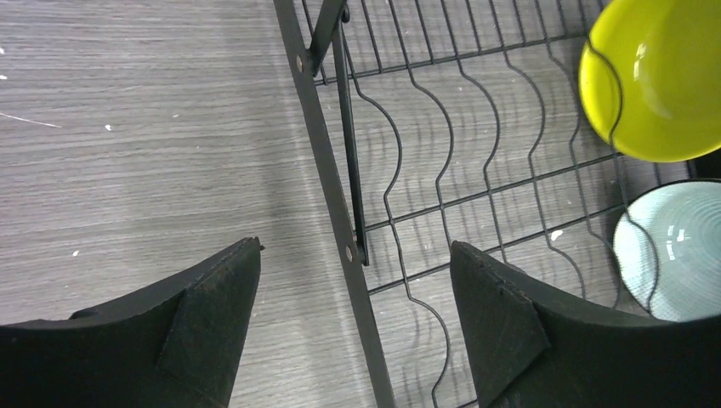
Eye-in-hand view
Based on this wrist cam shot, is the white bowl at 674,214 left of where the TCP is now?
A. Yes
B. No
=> B.
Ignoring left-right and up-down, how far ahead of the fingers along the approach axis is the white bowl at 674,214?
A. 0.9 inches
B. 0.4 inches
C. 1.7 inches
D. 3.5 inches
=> D.
